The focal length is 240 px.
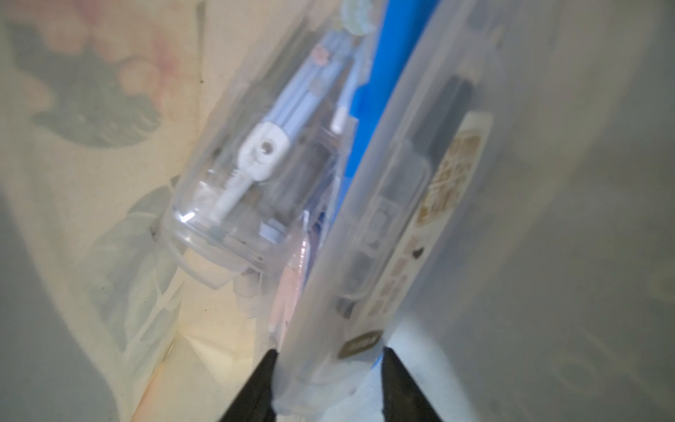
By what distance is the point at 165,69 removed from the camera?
0.105 metres

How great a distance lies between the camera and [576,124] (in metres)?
0.083

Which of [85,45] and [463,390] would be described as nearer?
[85,45]

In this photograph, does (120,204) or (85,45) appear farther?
(120,204)

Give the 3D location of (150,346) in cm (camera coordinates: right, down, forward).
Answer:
(-11.4, 7.5, 15.2)

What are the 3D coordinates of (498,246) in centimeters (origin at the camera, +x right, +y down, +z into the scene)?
(7.4, 1.0, 10.3)

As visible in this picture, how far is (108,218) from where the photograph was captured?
0.101m

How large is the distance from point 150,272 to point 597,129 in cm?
20.4

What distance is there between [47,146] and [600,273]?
18.7 cm

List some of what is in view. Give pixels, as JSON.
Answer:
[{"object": "frosted case", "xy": [419, 204]}]

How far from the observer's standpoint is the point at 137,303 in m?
0.130

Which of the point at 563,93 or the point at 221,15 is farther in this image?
the point at 221,15

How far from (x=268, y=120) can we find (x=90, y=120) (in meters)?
0.064

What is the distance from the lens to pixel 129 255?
0.116m

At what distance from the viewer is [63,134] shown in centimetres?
8.0

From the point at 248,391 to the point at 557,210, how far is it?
121mm

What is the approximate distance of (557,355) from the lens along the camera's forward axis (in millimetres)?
87

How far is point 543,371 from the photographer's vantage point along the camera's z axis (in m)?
0.090
